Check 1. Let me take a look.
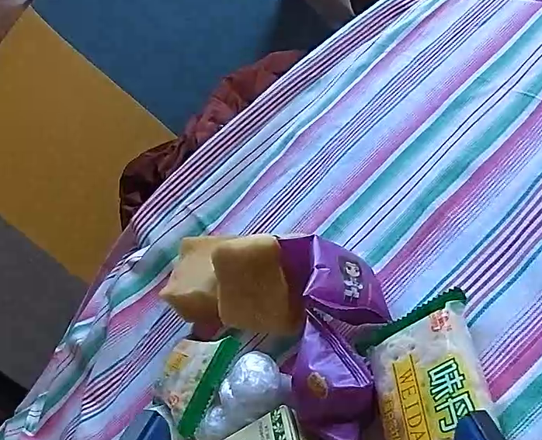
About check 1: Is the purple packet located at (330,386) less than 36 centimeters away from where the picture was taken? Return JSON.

{"value": true}

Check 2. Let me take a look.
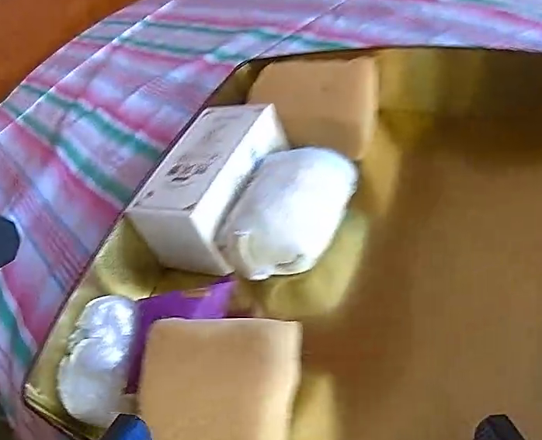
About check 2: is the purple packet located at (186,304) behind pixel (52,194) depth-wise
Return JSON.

{"value": false}

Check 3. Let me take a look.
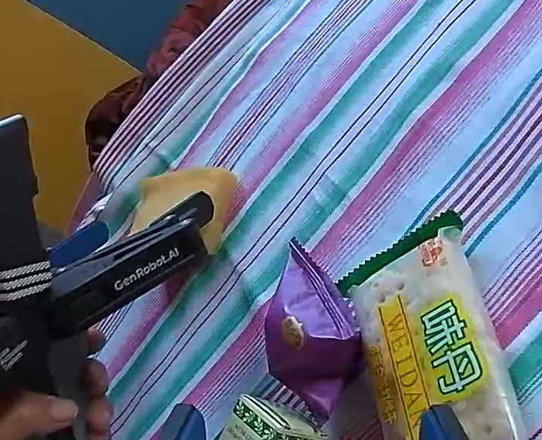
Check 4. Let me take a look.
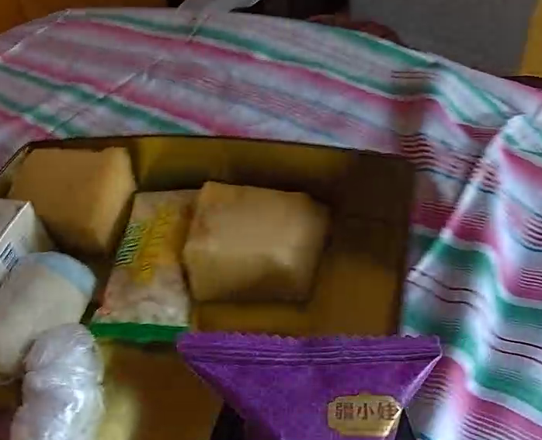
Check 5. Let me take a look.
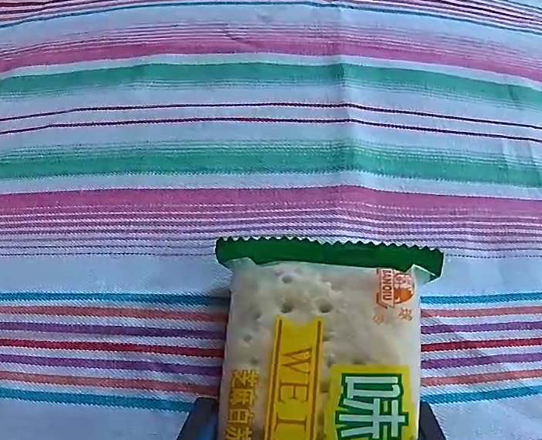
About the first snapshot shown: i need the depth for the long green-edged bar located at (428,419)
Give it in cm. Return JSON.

{"value_cm": 17}

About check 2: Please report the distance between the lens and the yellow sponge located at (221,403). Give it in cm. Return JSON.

{"value_cm": 16}

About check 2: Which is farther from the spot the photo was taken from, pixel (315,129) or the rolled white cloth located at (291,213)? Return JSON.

{"value": "pixel (315,129)"}

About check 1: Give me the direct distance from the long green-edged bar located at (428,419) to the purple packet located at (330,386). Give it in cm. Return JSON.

{"value_cm": 4}

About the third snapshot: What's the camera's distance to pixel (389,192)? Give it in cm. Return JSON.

{"value_cm": 22}

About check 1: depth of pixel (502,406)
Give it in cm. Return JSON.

{"value_cm": 17}

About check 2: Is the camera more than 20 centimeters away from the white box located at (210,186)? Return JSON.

{"value": true}

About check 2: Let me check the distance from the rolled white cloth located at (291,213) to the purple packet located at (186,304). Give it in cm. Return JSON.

{"value_cm": 7}

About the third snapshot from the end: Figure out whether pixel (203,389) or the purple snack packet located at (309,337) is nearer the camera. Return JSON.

{"value": "purple snack packet located at (309,337)"}

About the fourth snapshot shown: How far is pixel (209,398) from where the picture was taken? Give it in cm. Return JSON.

{"value_cm": 22}

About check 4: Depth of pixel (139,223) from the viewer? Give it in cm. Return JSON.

{"value_cm": 27}

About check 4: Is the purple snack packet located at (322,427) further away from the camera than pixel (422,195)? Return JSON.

{"value": false}

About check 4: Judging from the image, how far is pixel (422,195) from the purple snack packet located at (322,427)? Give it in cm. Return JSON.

{"value_cm": 22}

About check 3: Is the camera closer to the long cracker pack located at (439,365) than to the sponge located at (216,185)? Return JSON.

{"value": true}

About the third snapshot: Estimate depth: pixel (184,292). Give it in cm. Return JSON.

{"value_cm": 31}

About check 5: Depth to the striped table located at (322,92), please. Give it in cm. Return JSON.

{"value_cm": 18}

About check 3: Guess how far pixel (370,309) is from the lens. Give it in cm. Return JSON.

{"value_cm": 18}

